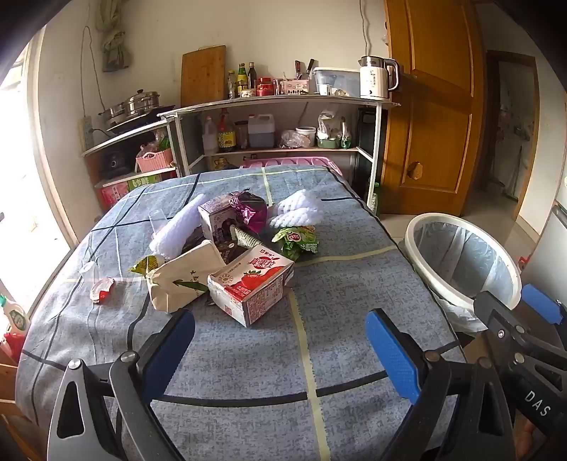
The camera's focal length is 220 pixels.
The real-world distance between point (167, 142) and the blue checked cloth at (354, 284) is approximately 114.3 cm.
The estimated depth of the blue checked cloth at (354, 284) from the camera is 22.6 cm.
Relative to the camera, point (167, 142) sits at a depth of 93.3 cm.
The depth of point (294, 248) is 24.6 cm.
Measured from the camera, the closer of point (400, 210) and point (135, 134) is point (135, 134).
